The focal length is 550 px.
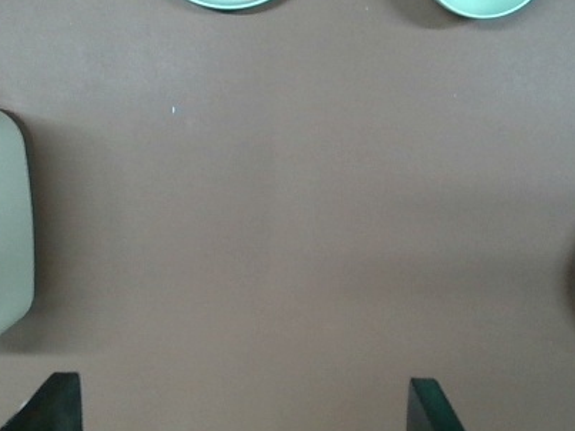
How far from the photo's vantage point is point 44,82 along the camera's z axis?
59.9 centimetres

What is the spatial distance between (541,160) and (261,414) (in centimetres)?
43.9

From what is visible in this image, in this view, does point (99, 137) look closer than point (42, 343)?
Yes

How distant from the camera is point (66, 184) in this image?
0.620m

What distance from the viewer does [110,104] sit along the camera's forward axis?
1.983 feet

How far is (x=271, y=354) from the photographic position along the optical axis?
0.657m

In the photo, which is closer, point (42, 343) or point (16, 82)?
point (16, 82)

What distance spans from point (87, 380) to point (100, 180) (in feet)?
0.794

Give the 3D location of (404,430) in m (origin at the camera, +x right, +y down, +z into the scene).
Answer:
(0.141, 0.259, 0.675)

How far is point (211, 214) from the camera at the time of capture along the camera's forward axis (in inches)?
24.68

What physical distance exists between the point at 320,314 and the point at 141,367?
0.726 feet

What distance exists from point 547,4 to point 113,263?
55.9cm

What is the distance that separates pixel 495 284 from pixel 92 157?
0.483 m

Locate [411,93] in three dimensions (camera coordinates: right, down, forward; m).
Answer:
(0.136, -0.134, 0.605)

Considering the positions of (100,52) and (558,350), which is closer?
(100,52)

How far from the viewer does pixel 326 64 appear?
0.599 m

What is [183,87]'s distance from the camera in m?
0.602

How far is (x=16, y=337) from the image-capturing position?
2.137 feet

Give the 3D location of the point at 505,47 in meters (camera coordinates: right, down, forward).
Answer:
(0.237, -0.182, 0.596)

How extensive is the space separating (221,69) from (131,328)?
0.318 m

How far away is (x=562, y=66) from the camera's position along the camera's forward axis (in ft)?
1.970
